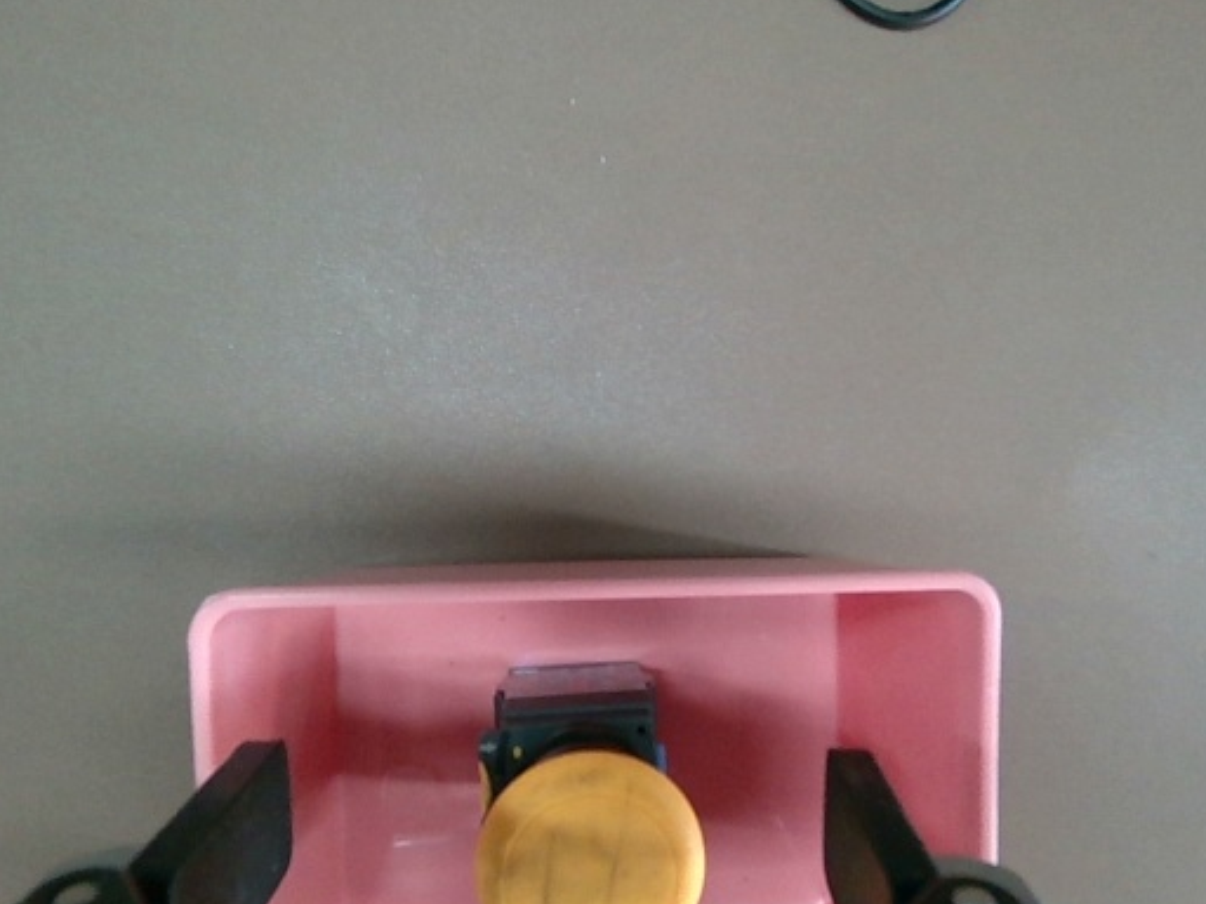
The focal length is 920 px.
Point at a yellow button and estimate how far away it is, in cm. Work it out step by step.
Pixel: (590, 841)
Edge pixels: (476, 867), (703, 867)
Span in pixels = 703 - 476 = 227 px
True span ~ 3.8 cm
Depth = focal length * true span / span in pixels = 920 * 3.8 / 227 = 15.4 cm
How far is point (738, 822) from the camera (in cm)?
23.5
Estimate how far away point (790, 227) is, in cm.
23.5
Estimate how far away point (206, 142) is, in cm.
22.0
